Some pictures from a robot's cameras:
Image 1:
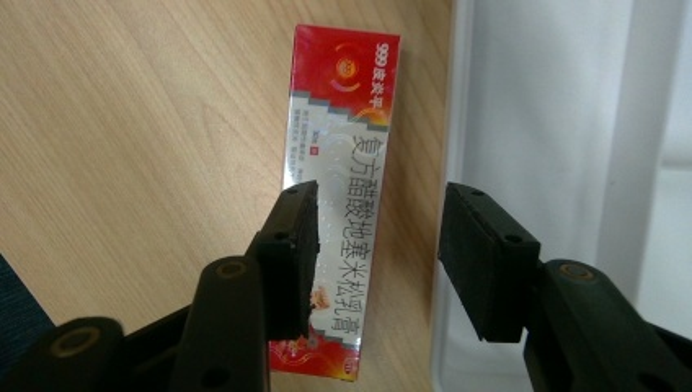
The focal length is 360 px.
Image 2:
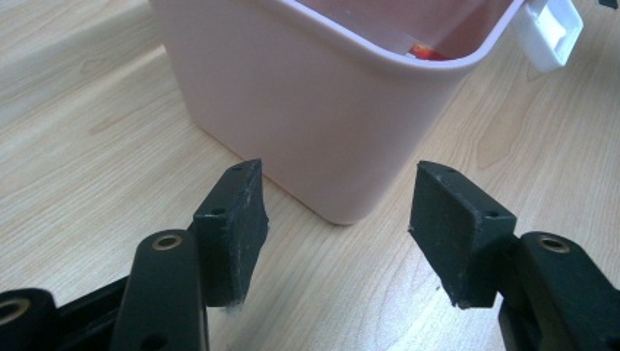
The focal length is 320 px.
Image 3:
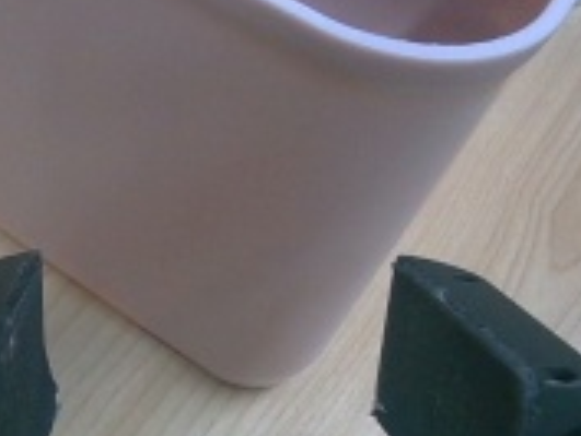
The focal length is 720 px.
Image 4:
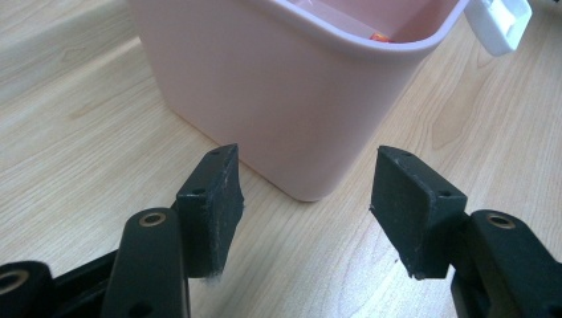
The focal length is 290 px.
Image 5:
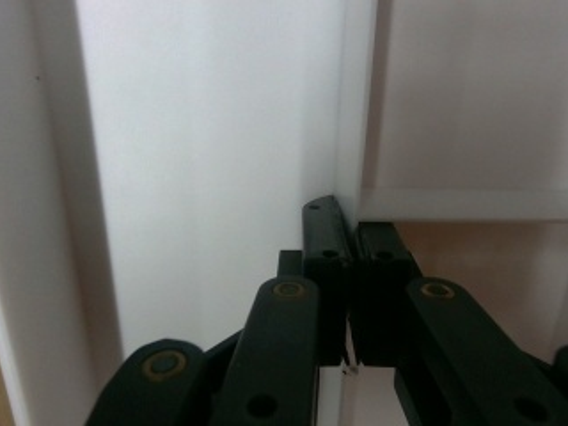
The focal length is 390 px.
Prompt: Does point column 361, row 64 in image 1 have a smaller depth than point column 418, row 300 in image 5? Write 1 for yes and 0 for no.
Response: 0

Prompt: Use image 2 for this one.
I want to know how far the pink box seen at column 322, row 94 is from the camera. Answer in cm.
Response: 11.7 cm

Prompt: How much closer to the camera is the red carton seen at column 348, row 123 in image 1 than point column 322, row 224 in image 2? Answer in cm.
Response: 6.2 cm

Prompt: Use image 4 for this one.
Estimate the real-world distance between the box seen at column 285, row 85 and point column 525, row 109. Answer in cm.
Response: 26.7 cm

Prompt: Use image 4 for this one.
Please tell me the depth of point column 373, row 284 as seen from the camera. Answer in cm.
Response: 17.1 cm

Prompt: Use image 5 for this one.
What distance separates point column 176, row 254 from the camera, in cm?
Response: 19.4 cm

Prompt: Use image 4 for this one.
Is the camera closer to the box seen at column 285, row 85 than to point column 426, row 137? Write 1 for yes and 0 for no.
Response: 1

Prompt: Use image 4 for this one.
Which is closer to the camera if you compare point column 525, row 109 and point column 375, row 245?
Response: point column 375, row 245

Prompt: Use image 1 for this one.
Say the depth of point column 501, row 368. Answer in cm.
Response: 17.5 cm

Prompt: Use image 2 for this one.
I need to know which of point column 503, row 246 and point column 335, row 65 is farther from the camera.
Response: point column 335, row 65

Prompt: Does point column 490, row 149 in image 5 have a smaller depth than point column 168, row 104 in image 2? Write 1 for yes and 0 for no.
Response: 1

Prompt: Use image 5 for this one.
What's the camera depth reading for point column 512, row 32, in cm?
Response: 15.8 cm

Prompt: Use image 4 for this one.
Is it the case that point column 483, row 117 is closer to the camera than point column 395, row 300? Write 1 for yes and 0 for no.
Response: 0

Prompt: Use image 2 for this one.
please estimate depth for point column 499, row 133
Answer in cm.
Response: 25.3 cm

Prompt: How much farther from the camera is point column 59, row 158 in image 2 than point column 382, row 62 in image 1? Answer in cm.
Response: 7.1 cm

